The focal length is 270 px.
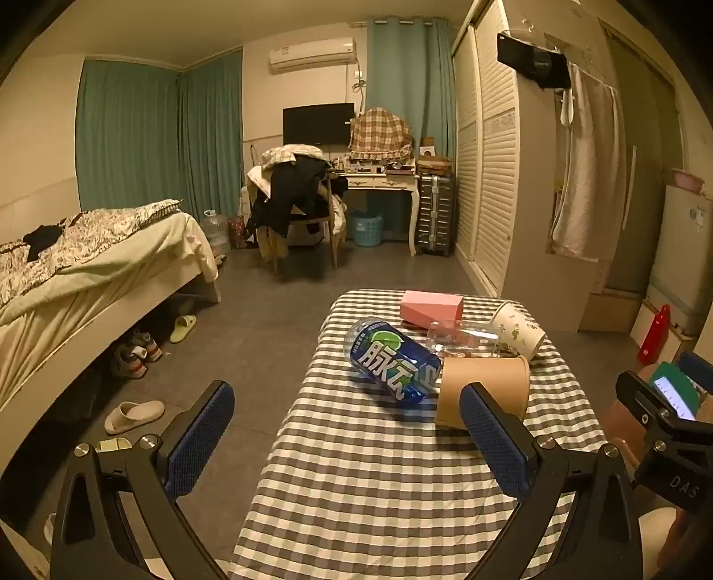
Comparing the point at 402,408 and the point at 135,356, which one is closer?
the point at 402,408

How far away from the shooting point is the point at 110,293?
2.684ft

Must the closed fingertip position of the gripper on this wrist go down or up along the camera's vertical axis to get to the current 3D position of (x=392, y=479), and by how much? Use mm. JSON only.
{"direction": "down", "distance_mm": 126}

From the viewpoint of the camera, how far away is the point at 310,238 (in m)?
2.432

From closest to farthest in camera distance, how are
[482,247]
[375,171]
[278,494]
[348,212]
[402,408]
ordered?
[278,494] < [402,408] < [482,247] < [375,171] < [348,212]

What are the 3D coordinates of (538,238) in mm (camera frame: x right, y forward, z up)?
(915, 1041, 319)

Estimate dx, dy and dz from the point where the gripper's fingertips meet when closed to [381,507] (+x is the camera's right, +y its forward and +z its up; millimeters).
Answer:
(31, 60, -141)

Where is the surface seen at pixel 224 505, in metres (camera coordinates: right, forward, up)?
(-0.346, 0.574, -0.569)

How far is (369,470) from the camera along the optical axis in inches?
8.93

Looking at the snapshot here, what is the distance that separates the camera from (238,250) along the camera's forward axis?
2.618 meters

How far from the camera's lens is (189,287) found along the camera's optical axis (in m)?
1.589

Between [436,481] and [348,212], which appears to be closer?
[436,481]

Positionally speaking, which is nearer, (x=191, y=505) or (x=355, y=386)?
(x=355, y=386)

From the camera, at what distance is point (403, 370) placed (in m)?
0.271

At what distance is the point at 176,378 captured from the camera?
40.28 inches

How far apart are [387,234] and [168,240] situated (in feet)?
6.765

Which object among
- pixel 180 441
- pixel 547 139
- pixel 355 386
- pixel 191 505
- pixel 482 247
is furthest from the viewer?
pixel 482 247

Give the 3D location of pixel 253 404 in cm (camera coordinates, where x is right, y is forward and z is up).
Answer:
(-34.3, 93.6, -36.8)

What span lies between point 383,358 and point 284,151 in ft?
5.145

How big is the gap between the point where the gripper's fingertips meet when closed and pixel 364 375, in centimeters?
22.6

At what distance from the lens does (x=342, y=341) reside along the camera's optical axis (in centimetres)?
41.4

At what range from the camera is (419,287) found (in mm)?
1778

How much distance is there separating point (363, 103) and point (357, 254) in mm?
1546

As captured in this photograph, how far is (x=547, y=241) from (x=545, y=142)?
479mm

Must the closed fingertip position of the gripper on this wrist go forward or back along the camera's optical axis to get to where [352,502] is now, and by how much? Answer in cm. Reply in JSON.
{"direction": "forward", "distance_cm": 6.6}

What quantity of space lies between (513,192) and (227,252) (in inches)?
98.14

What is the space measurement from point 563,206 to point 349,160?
1.885m
